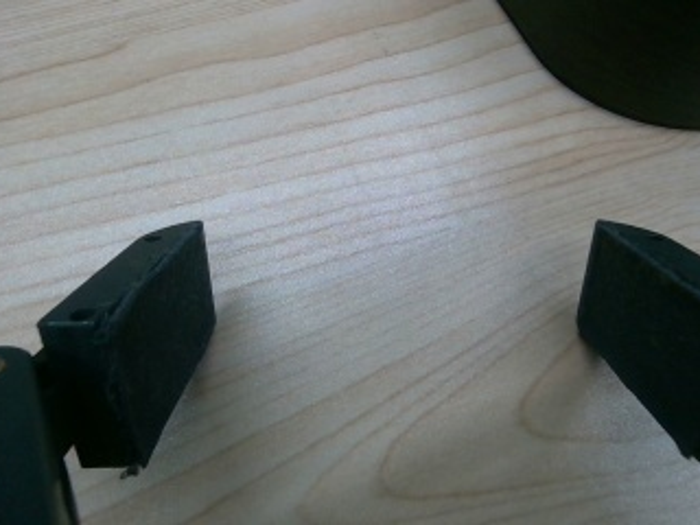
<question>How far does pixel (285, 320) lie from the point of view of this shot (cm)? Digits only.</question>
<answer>10.1</answer>
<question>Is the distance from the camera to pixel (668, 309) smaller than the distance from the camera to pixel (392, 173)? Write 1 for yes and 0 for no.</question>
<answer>1</answer>
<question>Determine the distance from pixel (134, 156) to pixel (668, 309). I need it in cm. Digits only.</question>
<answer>11.7</answer>
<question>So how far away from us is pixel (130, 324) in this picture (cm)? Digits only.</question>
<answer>6.5</answer>
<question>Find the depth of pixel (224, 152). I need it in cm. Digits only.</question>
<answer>11.9</answer>
